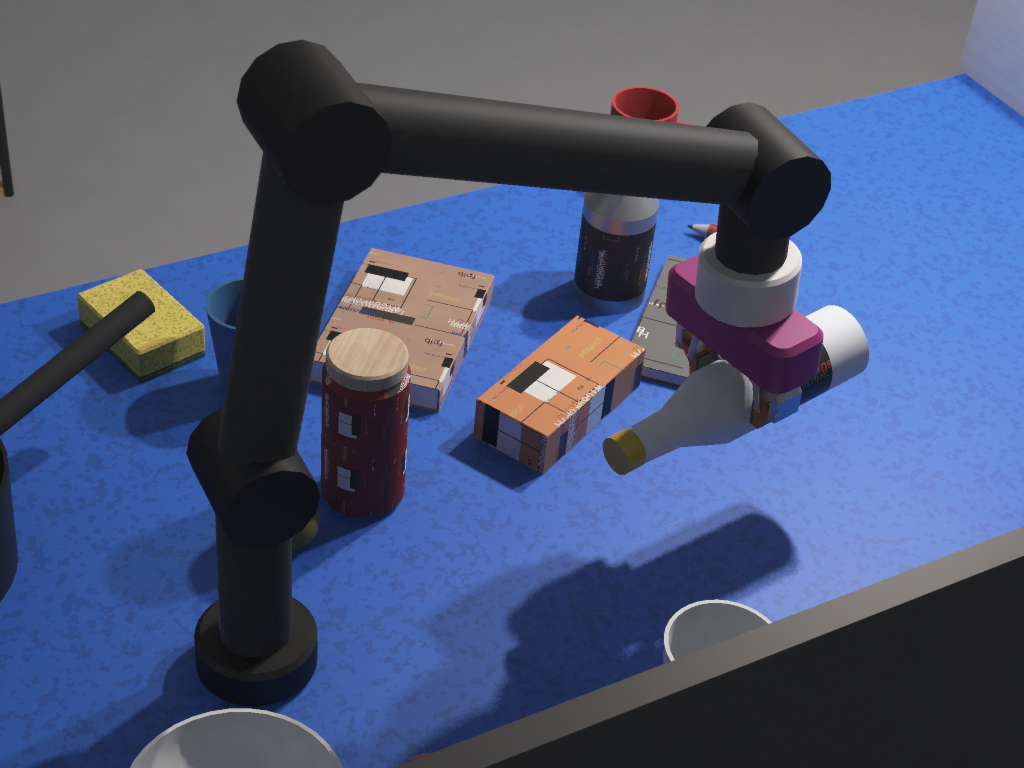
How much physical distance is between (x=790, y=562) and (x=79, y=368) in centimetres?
58.0

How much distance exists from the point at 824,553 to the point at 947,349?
0.316 metres

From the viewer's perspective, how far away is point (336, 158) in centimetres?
98.8

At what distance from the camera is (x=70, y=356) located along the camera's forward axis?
136.1 centimetres

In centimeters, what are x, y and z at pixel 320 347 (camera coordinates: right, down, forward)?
(-16.6, -3.2, 152.6)

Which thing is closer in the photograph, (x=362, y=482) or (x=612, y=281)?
(x=362, y=482)

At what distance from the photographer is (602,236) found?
5.198ft

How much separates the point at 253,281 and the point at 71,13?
2.365 metres

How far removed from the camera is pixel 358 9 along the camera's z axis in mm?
3337

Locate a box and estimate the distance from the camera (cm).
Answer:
[558,394], 147.6 cm

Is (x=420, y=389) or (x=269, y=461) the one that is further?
(x=420, y=389)

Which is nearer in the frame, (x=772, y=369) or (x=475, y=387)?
(x=772, y=369)

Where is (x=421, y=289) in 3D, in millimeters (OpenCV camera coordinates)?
(-82, -86, 1600)

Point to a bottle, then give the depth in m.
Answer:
[730, 398], 1.309 m

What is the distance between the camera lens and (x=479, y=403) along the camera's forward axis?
1.464 meters

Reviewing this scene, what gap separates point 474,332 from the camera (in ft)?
5.222

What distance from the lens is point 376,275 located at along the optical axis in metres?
1.611

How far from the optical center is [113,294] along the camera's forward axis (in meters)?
1.545

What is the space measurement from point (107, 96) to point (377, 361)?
187.0 cm
